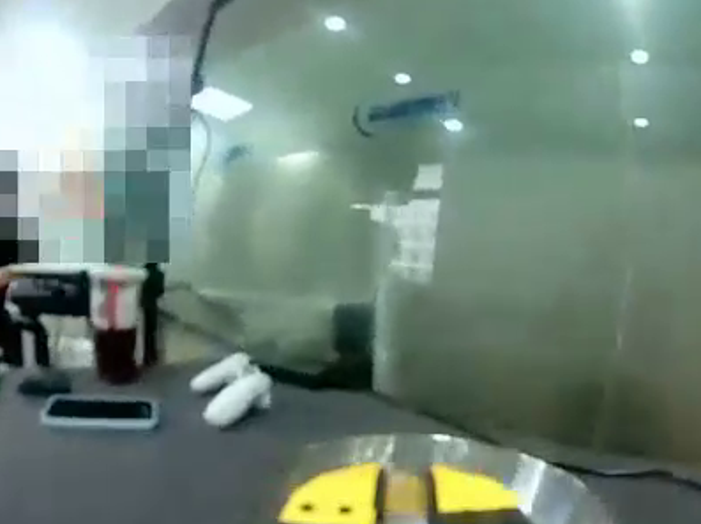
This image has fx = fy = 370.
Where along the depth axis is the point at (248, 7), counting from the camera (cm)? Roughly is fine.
Around 127 centimeters
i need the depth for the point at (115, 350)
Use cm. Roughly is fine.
Around 50 centimeters
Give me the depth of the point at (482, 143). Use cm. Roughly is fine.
Around 56 centimeters
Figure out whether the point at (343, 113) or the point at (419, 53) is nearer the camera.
The point at (419, 53)
